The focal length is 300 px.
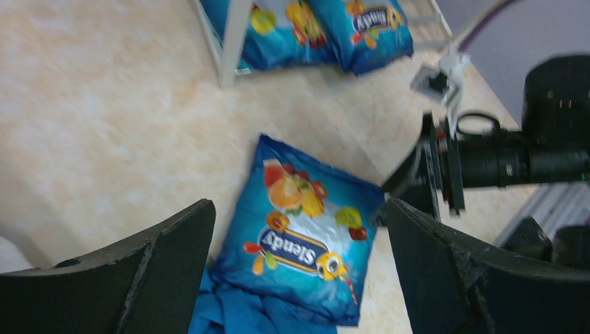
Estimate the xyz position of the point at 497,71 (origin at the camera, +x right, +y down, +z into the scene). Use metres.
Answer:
(0.432, -0.209, 0.651)

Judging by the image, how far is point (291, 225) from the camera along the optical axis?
346mm

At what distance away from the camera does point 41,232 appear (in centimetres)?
30.7

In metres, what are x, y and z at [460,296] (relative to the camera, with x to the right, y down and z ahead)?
(0.044, 0.035, 0.081)

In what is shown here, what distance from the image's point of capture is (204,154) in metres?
0.386

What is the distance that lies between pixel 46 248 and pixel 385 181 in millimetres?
398

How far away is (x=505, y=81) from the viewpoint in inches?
25.78

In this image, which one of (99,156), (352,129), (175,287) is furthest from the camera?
(352,129)

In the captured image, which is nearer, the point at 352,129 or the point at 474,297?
the point at 474,297

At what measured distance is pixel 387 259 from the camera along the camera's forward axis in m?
0.428

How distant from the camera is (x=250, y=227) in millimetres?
339

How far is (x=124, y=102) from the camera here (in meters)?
0.372

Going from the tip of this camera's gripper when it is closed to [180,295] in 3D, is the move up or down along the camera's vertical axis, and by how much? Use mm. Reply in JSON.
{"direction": "down", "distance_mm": 26}

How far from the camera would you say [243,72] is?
0.397 meters

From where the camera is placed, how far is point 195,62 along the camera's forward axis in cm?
41.9

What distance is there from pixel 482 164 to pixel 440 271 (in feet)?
0.797

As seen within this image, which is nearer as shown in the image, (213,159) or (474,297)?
(474,297)

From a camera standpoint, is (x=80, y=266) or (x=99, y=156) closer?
(x=80, y=266)

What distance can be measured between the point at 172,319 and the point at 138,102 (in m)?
0.347

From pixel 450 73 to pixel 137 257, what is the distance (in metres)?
0.294

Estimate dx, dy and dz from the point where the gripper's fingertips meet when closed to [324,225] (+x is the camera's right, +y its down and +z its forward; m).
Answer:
(0.030, 0.052, 0.214)

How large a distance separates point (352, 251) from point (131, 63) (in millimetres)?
373

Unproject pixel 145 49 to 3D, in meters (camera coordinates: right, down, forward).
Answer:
(-0.208, -0.158, 0.401)

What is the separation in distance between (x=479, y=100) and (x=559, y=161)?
1.235ft

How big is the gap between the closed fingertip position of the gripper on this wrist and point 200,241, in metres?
0.049

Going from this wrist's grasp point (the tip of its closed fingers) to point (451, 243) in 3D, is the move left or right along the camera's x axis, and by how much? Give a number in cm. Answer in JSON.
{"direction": "right", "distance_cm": 4.5}

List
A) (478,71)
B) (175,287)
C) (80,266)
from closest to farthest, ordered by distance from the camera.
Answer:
1. (80,266)
2. (175,287)
3. (478,71)
